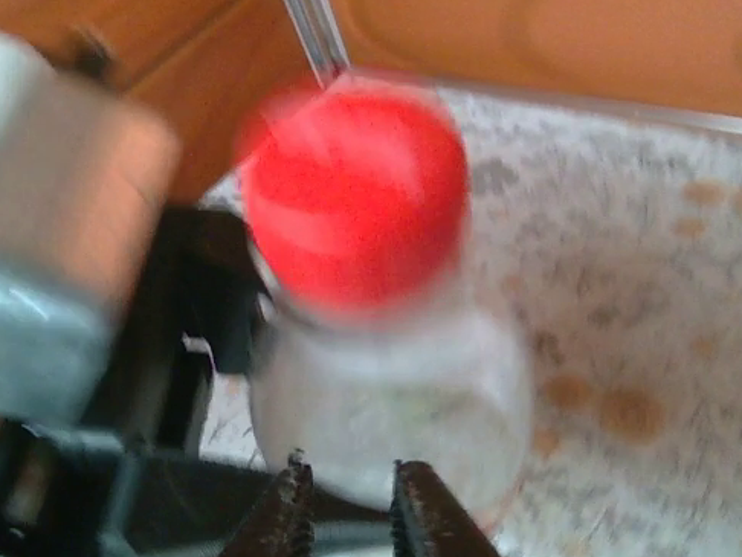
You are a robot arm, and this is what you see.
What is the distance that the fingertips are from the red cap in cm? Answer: Around 5.3 centimeters, I'd say.
